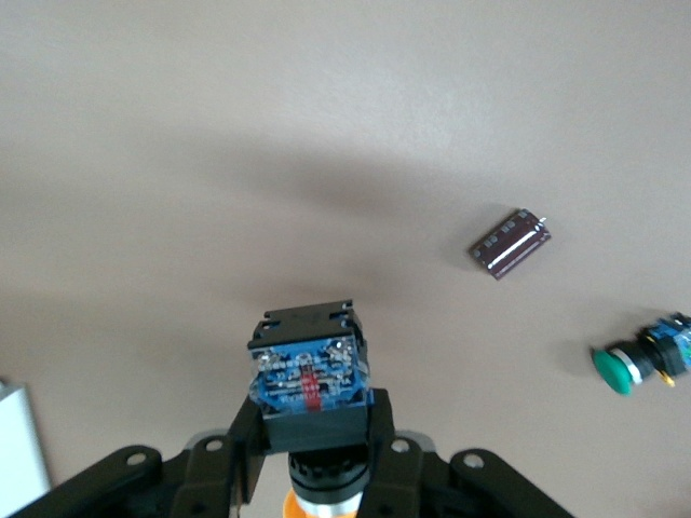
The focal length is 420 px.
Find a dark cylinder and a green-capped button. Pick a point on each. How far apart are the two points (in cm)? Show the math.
Dark cylinder: at (510, 243), depth: about 30.7 cm
Green-capped button: at (622, 369), depth: about 32.9 cm
Difference across the image: about 14.0 cm
Depth difference = 32.9 - 30.7 = 2.2 cm
Total distance = sqrt(difference across the image^2 + depth difference^2) = sqrt(14.0^2 + 2.2^2) = 14.2 cm
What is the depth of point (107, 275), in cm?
35.2
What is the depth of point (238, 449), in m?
0.121
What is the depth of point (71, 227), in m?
0.341
